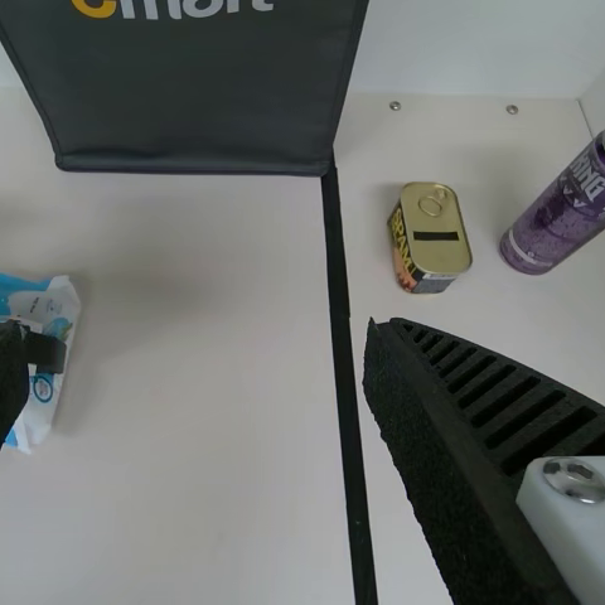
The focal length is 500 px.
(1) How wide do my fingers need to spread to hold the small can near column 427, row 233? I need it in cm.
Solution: Approximately 6.5 centimetres.
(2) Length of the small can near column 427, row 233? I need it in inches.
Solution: Approximately 4.3 inches.
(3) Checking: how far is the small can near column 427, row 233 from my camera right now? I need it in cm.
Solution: Approximately 46.1 centimetres.
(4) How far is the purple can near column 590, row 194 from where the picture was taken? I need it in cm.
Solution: Approximately 39.2 centimetres.
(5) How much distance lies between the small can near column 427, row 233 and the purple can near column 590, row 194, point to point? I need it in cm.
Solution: Approximately 12.7 centimetres.
